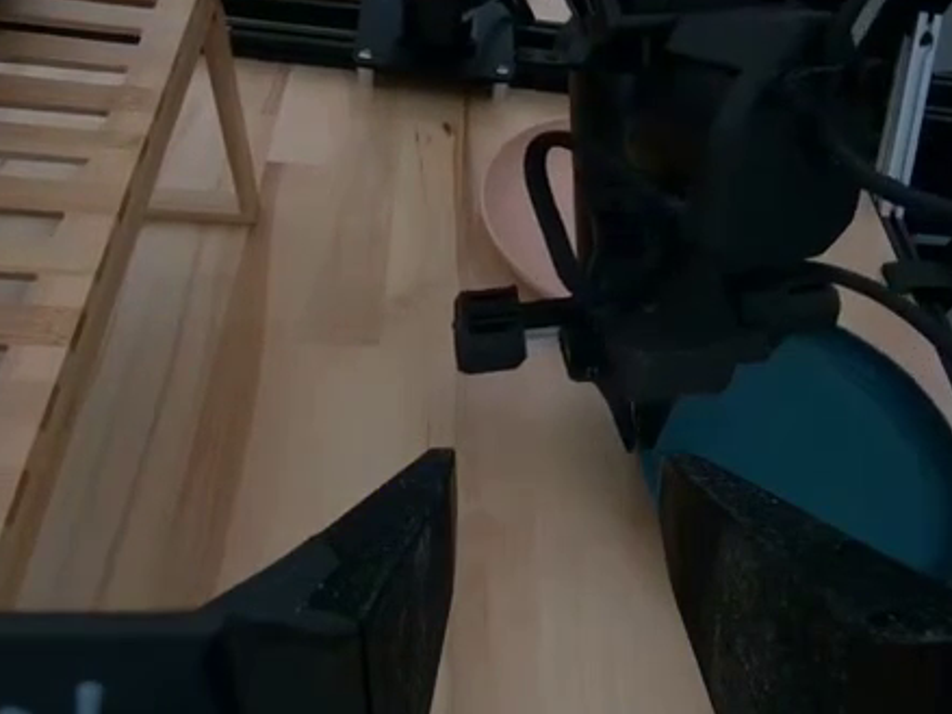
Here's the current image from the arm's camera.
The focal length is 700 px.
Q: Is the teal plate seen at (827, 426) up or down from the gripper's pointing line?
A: down
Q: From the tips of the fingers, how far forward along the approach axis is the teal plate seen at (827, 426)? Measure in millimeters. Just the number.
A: 295
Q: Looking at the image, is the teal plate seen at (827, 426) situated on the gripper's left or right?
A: right
